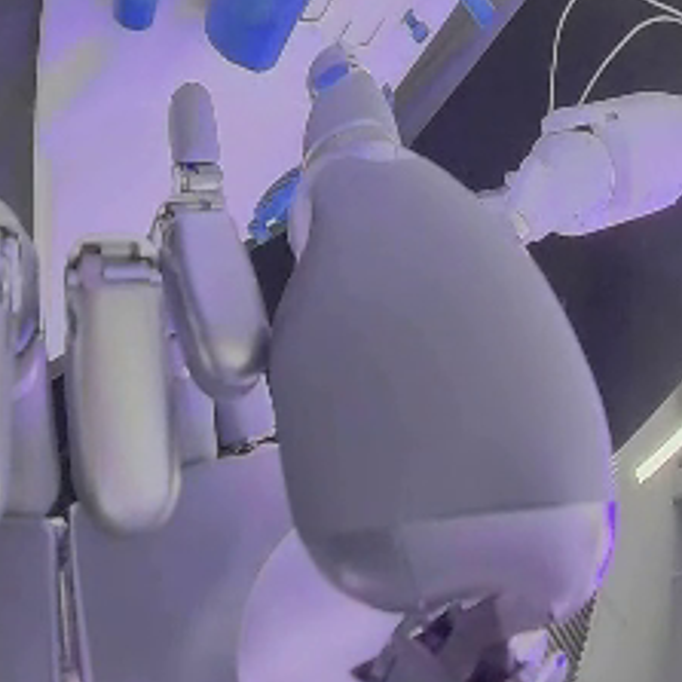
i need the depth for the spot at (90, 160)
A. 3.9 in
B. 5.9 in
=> B
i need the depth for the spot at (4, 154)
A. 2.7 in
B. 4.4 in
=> B
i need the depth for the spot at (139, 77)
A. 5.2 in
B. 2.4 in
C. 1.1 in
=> A
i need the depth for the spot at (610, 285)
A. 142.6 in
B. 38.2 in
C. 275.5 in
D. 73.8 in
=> B
